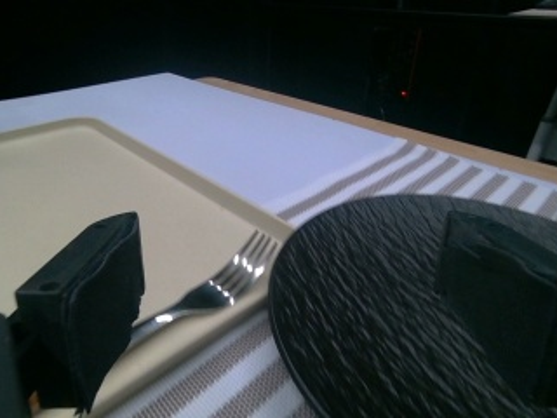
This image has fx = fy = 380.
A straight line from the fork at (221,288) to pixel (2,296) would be 4.9 in long.
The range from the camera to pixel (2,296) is 8.0 in.
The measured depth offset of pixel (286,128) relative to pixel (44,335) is 15.9 in.
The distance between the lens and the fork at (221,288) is 8.6 in.
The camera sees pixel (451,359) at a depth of 6.8 in.
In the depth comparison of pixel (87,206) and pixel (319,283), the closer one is pixel (319,283).
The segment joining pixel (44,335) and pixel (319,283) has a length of 6.1 in.
